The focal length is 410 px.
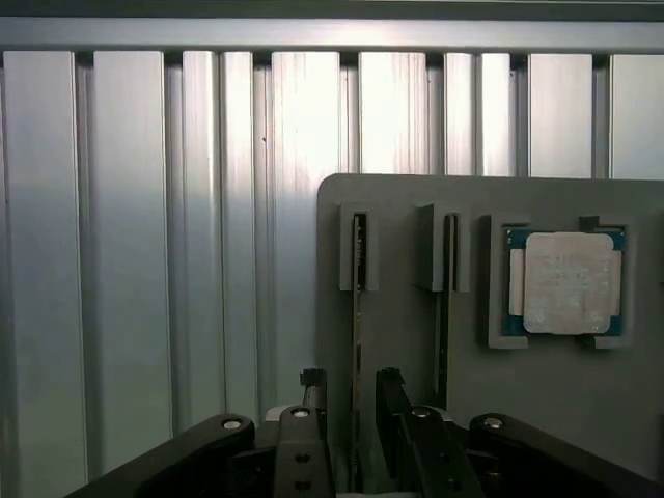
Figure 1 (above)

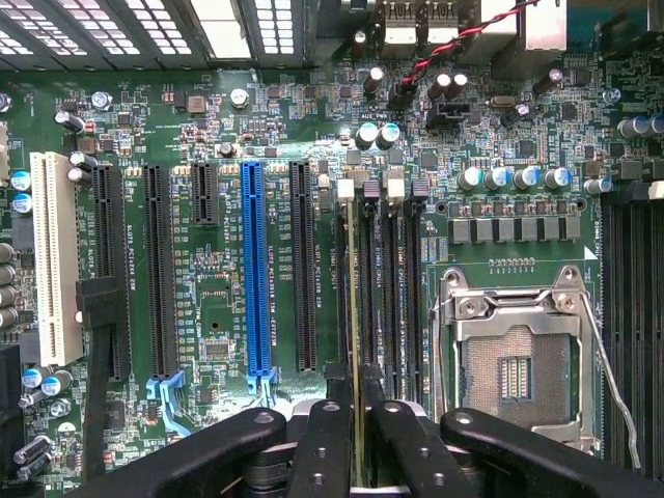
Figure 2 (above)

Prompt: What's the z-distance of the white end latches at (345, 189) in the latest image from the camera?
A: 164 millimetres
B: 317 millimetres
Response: A

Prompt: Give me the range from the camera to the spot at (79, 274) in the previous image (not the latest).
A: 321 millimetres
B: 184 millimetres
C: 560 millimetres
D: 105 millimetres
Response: B

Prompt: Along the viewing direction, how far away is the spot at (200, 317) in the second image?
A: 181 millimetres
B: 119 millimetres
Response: A

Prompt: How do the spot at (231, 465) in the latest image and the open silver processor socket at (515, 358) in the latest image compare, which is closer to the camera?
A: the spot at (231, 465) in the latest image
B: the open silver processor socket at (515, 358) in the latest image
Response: A

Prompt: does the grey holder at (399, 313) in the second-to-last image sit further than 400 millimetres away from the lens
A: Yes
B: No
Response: B

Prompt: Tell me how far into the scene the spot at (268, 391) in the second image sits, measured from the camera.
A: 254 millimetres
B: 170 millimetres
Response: B

